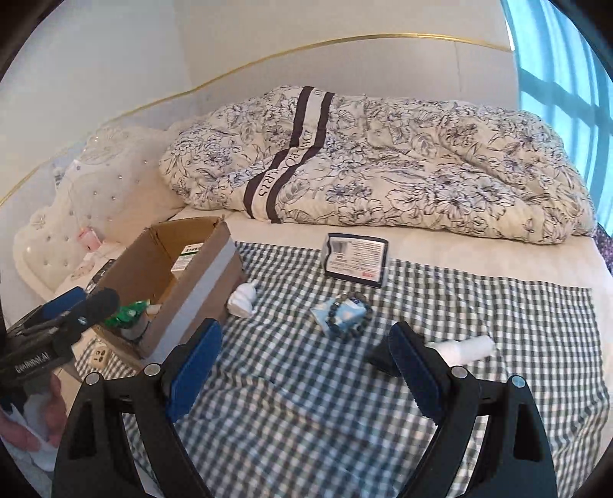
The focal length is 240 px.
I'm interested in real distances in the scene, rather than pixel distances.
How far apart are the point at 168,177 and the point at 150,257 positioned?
558 millimetres

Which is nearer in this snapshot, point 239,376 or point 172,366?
point 172,366

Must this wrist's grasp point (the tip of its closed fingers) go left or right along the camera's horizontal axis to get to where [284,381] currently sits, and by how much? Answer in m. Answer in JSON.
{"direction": "left", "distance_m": 0.031}

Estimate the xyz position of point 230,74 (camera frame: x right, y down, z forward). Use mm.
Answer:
(-495, -1190, 1139)

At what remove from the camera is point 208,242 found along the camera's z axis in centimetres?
35.0

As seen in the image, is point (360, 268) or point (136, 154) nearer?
point (360, 268)

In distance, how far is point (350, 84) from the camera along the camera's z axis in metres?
0.95

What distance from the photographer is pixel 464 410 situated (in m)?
0.05

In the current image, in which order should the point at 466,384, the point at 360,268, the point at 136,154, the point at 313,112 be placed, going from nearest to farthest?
the point at 466,384
the point at 360,268
the point at 313,112
the point at 136,154

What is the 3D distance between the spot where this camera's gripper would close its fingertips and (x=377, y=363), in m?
0.20

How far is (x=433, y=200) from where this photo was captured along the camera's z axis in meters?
0.44

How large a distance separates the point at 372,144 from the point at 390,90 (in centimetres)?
52.1

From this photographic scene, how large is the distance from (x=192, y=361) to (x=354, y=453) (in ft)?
0.80

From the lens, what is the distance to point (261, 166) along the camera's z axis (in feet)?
2.44

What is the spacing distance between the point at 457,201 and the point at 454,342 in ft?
1.03

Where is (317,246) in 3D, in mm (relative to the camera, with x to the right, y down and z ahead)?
(24, -24, 522)

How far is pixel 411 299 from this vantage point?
358mm

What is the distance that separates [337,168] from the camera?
0.66m

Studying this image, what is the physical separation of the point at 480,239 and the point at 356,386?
1.333 feet

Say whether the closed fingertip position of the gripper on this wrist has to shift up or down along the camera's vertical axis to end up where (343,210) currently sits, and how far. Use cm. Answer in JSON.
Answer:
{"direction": "up", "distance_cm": 14.5}

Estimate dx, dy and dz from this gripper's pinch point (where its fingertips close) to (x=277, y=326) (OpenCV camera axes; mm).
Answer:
(-48, 77, 244)

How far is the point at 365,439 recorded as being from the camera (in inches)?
8.17

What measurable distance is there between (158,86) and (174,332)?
1752 millimetres

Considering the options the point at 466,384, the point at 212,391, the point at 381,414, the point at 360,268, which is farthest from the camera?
the point at 360,268

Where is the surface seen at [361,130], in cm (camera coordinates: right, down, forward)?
(20.4, -46.8, 76.5)

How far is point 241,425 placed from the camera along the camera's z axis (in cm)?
25.0
